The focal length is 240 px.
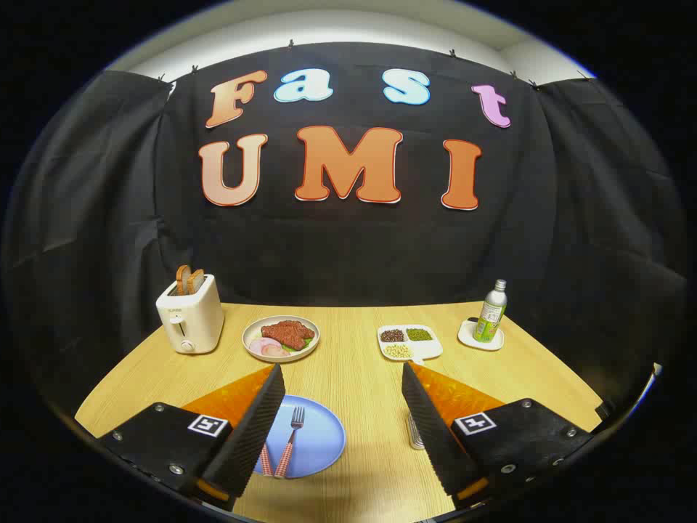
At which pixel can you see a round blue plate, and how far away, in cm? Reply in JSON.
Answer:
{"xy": [316, 439], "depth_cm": 27.2}

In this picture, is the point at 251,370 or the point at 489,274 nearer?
the point at 251,370

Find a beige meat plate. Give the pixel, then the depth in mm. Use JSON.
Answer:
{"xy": [280, 338], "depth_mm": 563}

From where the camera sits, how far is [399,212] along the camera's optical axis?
2.792ft

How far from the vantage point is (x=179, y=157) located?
843mm

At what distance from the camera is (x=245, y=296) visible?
95.2 centimetres

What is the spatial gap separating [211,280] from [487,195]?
104.4cm

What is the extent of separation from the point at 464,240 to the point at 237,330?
88.1 centimetres

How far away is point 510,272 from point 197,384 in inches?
46.18

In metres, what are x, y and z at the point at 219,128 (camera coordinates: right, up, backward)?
(-0.585, 0.709, -0.809)

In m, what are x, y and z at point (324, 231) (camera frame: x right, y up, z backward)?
(-0.091, 0.130, -0.882)

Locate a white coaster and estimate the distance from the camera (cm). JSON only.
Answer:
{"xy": [468, 338], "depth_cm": 55.4}

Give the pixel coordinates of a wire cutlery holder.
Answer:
[415, 432]

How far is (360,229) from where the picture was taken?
87.3 centimetres

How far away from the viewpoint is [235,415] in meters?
0.07

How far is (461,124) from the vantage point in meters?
0.75

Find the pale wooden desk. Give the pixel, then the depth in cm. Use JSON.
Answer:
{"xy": [353, 378], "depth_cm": 44.8}

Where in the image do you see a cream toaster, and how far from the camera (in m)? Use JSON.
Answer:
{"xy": [190, 319], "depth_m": 0.449}

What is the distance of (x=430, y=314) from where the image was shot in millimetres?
729

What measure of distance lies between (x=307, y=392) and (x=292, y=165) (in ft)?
2.81

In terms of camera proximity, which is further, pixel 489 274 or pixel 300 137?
pixel 489 274

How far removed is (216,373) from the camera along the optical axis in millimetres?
422

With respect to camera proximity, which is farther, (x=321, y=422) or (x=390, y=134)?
(x=390, y=134)
